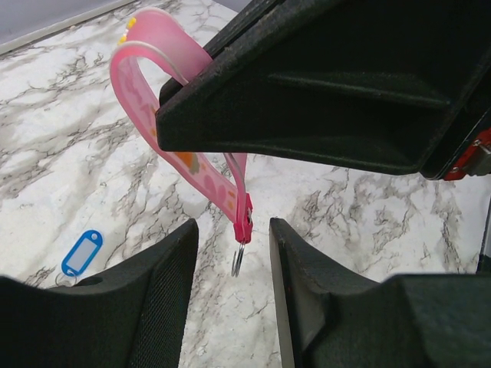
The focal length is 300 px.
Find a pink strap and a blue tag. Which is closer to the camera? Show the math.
Pink strap: at (156, 37), depth ≈ 7.1 cm
Blue tag: at (87, 245), depth ≈ 29.9 cm
Comparison: 7.1 < 29.9
Closer to the camera: pink strap
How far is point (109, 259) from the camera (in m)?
0.301
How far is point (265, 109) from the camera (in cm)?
8.5
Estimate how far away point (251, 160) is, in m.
0.401
